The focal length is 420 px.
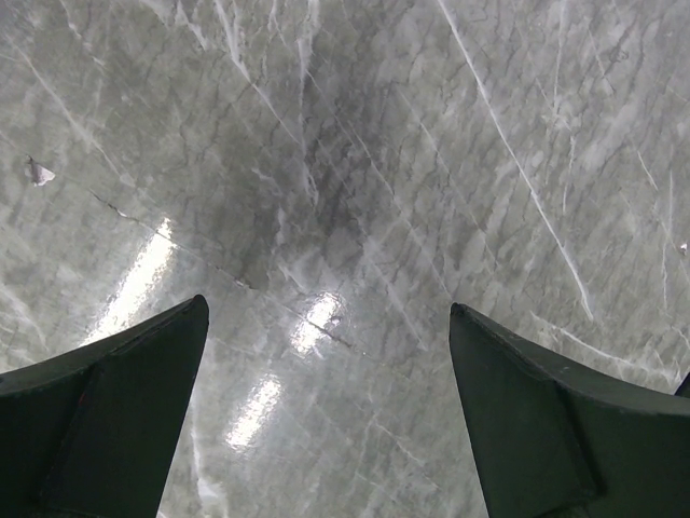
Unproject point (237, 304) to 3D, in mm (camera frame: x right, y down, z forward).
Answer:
(-56, 23, 223)

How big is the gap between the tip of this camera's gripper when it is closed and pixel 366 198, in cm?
9.6

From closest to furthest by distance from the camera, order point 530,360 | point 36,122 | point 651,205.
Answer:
1. point 530,360
2. point 36,122
3. point 651,205

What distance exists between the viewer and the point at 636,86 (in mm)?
254

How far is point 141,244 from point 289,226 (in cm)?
7.3

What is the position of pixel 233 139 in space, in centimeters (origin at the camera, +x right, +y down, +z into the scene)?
(-5.4, -6.0, 20.8)

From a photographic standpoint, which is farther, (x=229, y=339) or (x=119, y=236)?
(x=229, y=339)

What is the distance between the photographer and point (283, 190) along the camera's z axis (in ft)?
0.713

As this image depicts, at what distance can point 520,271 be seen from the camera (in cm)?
25.9

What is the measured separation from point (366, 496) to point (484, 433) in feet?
0.606

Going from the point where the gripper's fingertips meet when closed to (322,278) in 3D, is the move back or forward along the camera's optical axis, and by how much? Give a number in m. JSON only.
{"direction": "forward", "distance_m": 0.082}

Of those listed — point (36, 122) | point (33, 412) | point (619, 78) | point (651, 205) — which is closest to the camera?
point (33, 412)

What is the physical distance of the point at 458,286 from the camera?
0.251 m

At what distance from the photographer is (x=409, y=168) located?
23.1 centimetres

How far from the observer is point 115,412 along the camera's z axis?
9.1 centimetres

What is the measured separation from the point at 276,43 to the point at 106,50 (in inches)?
3.03

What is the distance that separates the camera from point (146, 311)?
0.698 feet

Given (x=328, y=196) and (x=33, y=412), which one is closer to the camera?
(x=33, y=412)

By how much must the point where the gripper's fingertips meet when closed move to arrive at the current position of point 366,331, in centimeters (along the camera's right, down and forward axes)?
(1.9, 2.2, 9.3)

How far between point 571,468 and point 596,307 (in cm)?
24.6

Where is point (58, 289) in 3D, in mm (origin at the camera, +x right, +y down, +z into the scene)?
(-138, 14, 202)

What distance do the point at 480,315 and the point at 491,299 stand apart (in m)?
0.137

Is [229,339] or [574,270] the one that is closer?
[229,339]

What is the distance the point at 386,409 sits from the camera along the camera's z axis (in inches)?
10.04

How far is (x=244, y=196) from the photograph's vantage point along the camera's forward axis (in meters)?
0.214

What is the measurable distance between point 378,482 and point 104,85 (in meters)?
0.266

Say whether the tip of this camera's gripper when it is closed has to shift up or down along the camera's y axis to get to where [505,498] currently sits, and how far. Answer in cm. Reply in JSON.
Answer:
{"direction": "down", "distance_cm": 3.7}
